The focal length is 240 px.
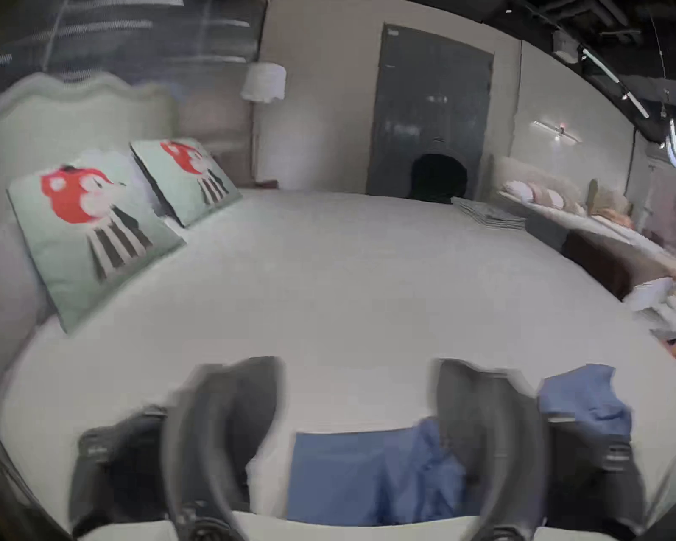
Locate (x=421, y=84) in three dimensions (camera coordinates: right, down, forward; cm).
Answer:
(90.9, -211.0, 208.0)

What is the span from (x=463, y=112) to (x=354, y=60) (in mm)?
1426

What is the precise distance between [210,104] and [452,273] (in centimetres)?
208.0

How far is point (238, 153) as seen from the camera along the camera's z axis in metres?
2.16

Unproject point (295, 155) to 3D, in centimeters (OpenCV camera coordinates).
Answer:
(-50.6, -131.3, 254.9)

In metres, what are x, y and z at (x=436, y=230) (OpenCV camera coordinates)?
(0.362, -0.147, 0.830)

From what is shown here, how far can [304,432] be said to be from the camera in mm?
227

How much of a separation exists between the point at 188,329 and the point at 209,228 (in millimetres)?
476

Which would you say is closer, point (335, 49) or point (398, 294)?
point (398, 294)

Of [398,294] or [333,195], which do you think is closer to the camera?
[398,294]

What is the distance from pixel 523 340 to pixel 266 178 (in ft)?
9.55

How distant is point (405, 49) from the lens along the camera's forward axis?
186.1 cm

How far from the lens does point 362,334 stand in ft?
1.21

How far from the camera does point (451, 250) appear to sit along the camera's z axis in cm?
67.2

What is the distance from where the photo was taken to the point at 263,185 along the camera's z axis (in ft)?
5.79

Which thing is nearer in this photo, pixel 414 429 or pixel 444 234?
pixel 414 429

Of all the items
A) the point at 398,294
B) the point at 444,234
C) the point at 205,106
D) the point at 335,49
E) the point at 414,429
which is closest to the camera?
the point at 414,429

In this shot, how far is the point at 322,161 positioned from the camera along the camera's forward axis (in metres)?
2.58

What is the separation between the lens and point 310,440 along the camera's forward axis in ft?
0.71

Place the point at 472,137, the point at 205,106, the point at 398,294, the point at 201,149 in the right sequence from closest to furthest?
the point at 398,294 → the point at 201,149 → the point at 205,106 → the point at 472,137

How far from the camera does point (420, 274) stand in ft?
1.77

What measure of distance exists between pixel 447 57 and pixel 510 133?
1.29 m

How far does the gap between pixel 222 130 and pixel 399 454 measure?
237.6 centimetres
